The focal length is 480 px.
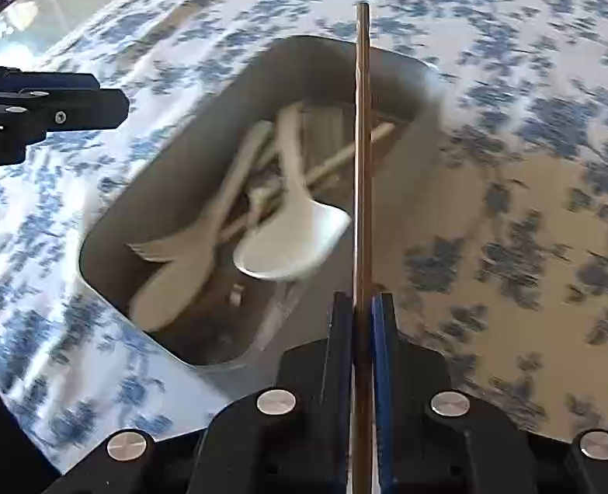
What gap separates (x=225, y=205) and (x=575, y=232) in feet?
0.666

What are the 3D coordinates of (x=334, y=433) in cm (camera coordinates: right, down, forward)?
(0.5, 3.2, 7.8)

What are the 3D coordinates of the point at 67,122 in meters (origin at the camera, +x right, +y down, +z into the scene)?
(-0.102, -0.049, 0.181)

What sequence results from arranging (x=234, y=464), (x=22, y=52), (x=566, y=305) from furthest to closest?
(x=22, y=52), (x=566, y=305), (x=234, y=464)

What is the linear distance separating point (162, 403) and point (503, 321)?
0.580 ft

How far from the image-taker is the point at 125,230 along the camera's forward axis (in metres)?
0.254

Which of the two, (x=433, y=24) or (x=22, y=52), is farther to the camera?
(x=22, y=52)

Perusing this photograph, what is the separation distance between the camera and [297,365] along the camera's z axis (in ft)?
0.319

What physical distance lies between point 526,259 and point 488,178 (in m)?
0.059

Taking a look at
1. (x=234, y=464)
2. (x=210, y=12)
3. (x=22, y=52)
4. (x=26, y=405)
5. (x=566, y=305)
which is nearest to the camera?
(x=234, y=464)

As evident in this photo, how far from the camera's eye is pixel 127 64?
1.415 feet

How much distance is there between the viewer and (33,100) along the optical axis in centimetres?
15.7

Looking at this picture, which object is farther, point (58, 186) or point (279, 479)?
point (58, 186)

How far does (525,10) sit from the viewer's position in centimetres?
35.9

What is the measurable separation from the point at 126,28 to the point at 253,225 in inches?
14.16

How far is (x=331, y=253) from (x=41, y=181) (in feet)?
0.934

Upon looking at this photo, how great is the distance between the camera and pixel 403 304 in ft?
0.776

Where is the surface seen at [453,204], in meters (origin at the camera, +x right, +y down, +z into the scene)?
(0.085, -0.023, 0.263)

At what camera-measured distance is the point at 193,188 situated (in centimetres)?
28.8

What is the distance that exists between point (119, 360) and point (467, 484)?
0.753 feet

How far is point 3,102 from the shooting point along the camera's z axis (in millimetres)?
142

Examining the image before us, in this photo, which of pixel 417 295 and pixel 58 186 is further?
pixel 58 186

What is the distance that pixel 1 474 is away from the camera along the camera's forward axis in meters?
0.222
